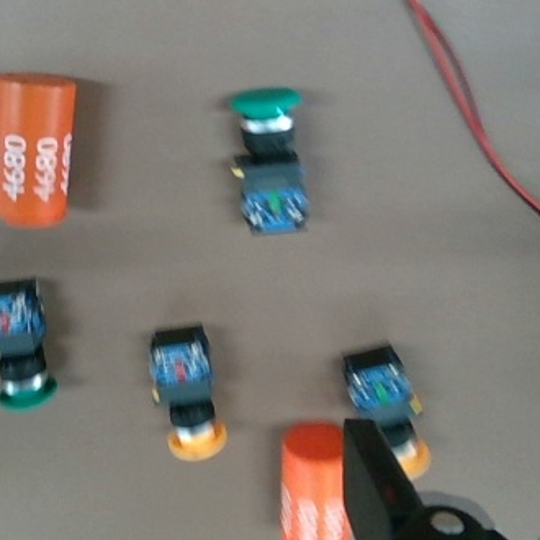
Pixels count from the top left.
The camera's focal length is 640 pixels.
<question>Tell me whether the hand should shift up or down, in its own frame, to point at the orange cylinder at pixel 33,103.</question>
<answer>Shift up.</answer>
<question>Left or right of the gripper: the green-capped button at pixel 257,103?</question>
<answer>Hmm, right.</answer>
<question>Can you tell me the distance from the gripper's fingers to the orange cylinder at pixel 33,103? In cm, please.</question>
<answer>22.6 cm away.</answer>
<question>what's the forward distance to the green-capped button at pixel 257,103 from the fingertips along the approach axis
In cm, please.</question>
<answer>Around 19.0 cm to go.</answer>
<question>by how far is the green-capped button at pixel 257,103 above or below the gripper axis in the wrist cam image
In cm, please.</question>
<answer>Looks like 9.7 cm up.</answer>
